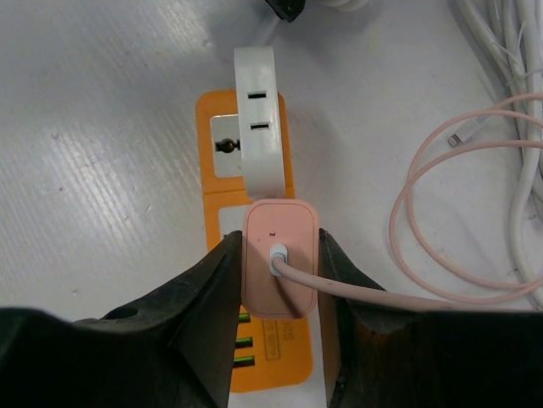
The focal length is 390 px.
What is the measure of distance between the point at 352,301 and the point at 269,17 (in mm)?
217

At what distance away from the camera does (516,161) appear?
245mm

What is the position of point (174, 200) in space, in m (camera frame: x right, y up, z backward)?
(-0.058, 0.002, -0.236)

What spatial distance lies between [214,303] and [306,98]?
0.610 ft

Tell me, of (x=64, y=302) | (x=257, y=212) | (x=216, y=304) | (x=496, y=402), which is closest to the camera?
(x=496, y=402)

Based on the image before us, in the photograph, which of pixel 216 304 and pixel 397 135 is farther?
pixel 397 135

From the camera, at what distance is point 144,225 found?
235 millimetres

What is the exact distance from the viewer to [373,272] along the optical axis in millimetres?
237

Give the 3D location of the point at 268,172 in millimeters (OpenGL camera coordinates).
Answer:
(-1, 13, -162)

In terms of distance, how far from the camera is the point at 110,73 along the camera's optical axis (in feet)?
0.790

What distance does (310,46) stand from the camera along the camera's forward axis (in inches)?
9.70

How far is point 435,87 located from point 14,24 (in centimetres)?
26.6

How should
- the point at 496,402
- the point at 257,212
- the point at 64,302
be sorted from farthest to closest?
the point at 64,302, the point at 257,212, the point at 496,402

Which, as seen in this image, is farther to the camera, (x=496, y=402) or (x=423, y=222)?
(x=423, y=222)

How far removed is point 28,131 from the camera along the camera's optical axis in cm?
23.7

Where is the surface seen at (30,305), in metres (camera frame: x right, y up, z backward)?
(-0.137, -0.058, -0.230)

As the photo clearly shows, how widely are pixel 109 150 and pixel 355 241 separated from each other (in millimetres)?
158

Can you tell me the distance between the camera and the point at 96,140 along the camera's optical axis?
0.238 meters

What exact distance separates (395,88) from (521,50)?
2.97 inches

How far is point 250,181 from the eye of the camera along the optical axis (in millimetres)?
164

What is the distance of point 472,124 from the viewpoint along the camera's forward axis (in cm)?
24.1

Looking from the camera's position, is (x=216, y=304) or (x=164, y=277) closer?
(x=216, y=304)

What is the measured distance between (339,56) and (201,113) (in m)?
0.101
